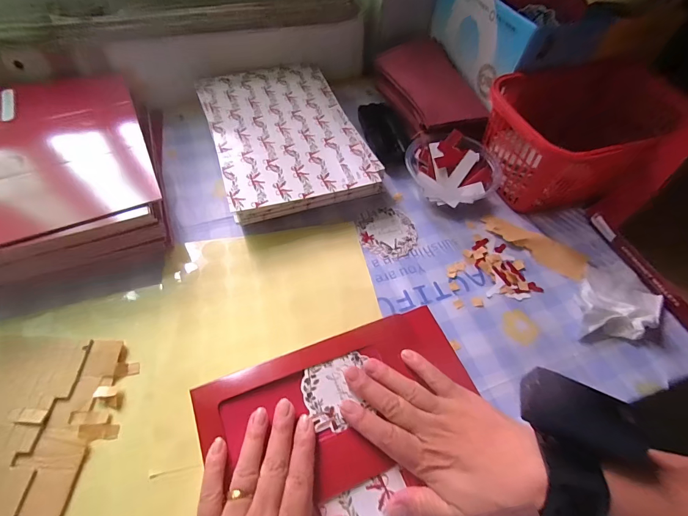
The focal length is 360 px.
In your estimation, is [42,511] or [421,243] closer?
[42,511]

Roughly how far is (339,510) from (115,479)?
6.79 inches

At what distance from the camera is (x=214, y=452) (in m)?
0.270

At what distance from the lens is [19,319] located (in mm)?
338

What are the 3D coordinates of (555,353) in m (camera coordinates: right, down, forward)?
(0.209, 0.095, 0.352)

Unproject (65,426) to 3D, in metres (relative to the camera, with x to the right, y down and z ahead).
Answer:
(-0.226, 0.136, 0.289)

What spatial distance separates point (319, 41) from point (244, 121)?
198 millimetres

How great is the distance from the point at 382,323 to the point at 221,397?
160mm

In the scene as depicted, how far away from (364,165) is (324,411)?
0.906 feet

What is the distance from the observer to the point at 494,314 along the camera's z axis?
371mm

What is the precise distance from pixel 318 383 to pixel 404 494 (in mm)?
106

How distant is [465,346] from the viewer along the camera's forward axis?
35.2 centimetres

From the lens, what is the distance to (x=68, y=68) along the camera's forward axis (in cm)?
47.3

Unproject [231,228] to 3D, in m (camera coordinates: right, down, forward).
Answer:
(-0.131, -0.034, 0.415)

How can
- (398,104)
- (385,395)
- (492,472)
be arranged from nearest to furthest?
(492,472) → (385,395) → (398,104)

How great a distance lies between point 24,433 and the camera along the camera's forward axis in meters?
0.282

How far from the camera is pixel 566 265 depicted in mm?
409

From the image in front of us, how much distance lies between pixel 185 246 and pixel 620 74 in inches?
23.67

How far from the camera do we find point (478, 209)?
45.0 centimetres

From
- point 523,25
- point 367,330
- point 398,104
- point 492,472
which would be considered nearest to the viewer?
point 492,472

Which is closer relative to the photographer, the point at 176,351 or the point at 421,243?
the point at 176,351

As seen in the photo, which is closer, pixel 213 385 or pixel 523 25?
pixel 213 385

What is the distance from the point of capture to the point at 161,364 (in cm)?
31.9
